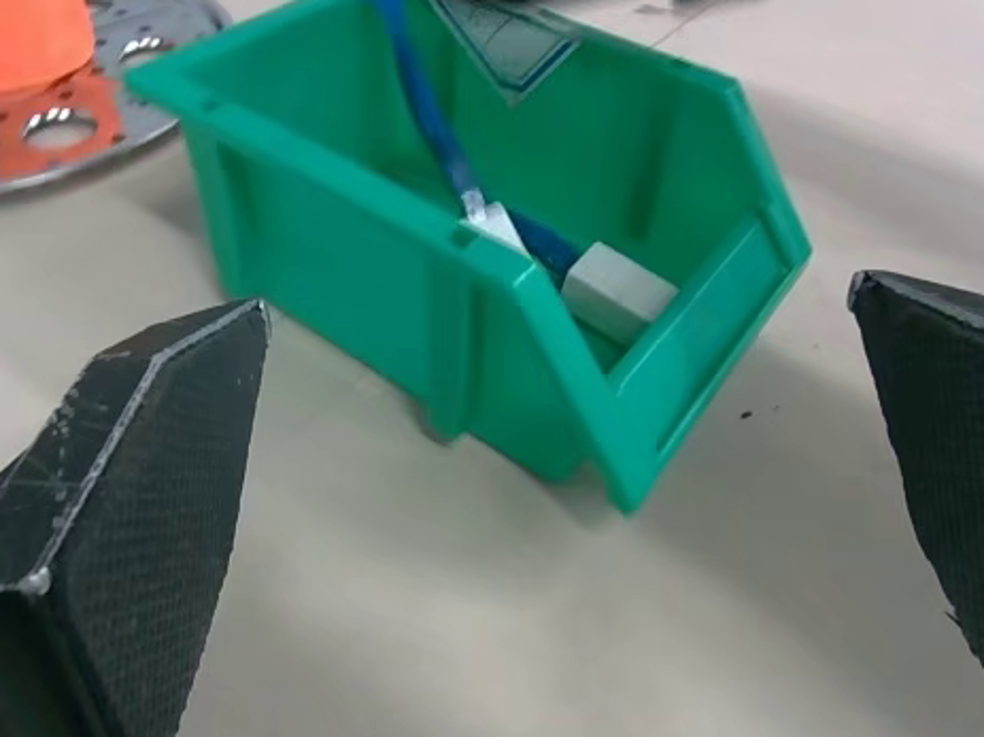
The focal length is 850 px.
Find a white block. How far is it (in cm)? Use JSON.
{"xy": [611, 294], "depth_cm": 26.3}
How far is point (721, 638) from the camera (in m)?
0.20
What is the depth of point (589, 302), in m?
0.27
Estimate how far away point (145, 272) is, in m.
0.28
